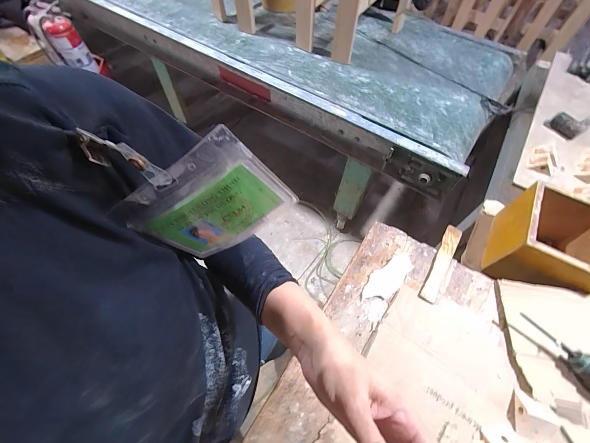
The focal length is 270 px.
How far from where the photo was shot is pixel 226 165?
0.518ft

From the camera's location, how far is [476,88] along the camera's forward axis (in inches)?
44.23

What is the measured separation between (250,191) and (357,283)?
48.2 centimetres

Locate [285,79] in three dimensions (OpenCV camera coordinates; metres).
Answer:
(-0.040, -0.606, 1.157)

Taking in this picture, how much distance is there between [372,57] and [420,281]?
1058mm

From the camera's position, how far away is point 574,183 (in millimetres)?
763

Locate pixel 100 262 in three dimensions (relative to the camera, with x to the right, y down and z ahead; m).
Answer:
(-0.120, 0.025, 0.167)

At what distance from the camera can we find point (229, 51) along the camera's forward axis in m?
1.253

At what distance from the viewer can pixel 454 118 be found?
1029mm

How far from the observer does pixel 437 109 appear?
1048 millimetres

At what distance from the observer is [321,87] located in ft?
3.728

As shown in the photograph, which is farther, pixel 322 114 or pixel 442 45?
pixel 442 45

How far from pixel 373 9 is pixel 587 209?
1.264 metres

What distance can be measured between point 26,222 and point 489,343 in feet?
2.295

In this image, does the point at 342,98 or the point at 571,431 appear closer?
the point at 571,431

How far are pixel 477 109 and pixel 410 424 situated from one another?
1.219 m

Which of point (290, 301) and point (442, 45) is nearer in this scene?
point (290, 301)

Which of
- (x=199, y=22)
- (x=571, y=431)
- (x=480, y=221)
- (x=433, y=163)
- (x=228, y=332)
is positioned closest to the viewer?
(x=228, y=332)

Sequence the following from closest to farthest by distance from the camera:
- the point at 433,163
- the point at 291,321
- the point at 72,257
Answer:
the point at 72,257, the point at 291,321, the point at 433,163

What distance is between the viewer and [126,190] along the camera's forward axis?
170mm

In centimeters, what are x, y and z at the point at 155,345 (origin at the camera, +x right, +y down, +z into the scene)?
(-9.7, 8.7, 19.0)

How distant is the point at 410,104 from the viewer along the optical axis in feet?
3.482

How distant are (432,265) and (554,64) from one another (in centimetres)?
105.6
